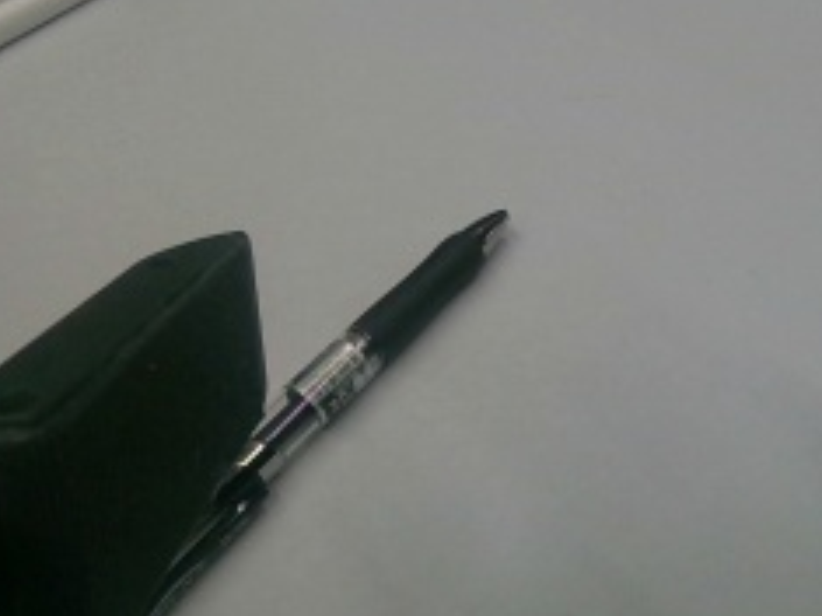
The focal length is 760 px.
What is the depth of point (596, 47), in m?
0.29
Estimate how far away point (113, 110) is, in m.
0.26
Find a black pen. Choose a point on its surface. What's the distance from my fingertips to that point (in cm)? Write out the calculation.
Where the fingertips would meet: at (584, 257), depth ≈ 11.2 cm
Black pen: at (330, 379), depth ≈ 16.1 cm
Forward = object depth - fingertip depth = 16.1 - 11.2 = 4.9 cm
Right of the fingertips ≈ -5.0 cm
Down from the fingertips ≈ 2.9 cm
Straight-line distance = √(forward² + right² + down²) = √(4.9² + (-5.0)² + 2.9²) = 7.6 cm
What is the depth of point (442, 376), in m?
0.17
